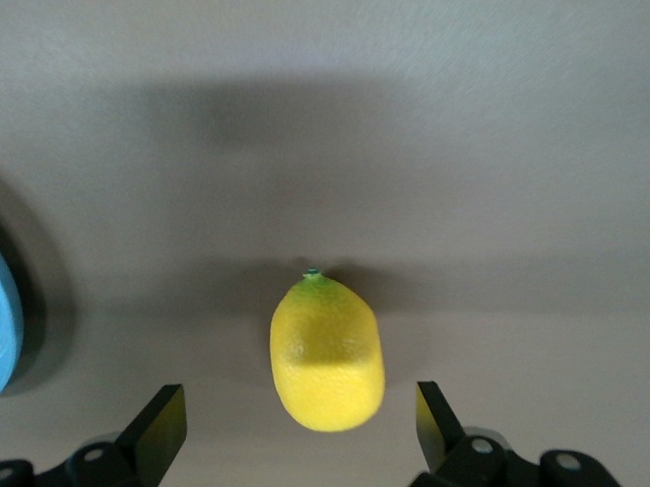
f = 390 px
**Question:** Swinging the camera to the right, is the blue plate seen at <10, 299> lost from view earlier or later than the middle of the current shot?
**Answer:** earlier

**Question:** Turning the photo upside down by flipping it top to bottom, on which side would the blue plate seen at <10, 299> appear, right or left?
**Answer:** left

